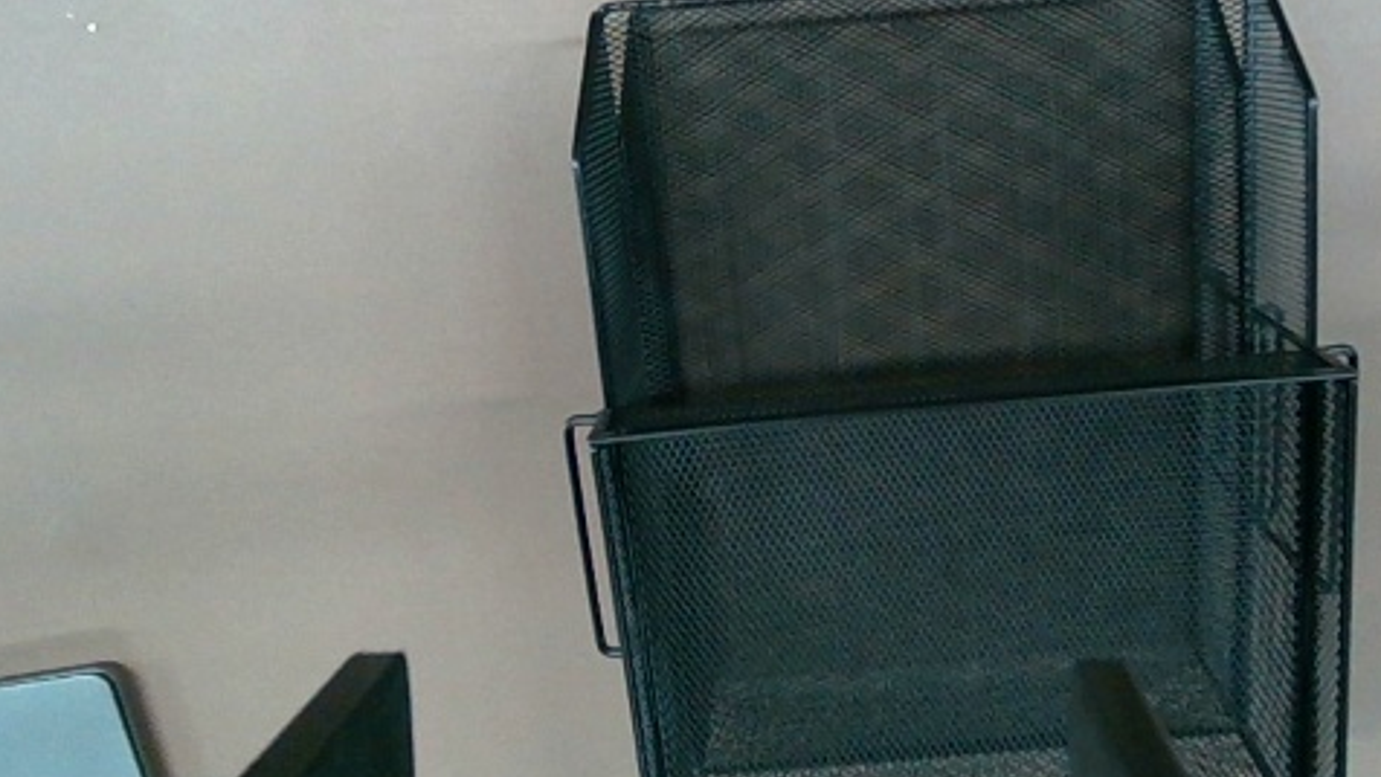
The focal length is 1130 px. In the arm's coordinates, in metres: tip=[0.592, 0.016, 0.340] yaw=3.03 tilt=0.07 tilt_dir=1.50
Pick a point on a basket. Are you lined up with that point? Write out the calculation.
Basket: pixel (976, 404)
Going straight down, the gripper lands at: (790, 272)
Error right in the picture ~ 0.060 m
Error up in the picture ~ -0.014 m
Picture right, in the arm's axes = (cos(yaw), sin(yaw)) = (cos(3.03), sin(3.03)) = (-0.994, 0.111)
Picture up, in the arm's axes = (-sin(yaw), cos(yaw)) = (-0.111, -0.994)
Move = error right * picture right + error up * picture up = 0.060 * (-0.994, 0.111) + (-0.014) * (-0.111, -0.994) = (-0.058, 0.021) m
New position = tip + move = (0.592, 0.016) + (-0.058, 0.021) = (0.534, 0.037) m
Length of the move = sqrt((-0.058)**2 + 0.021**2) = 0.062 m
Lined up (within 0.02 m)? 0.062 >= 0.02, so no
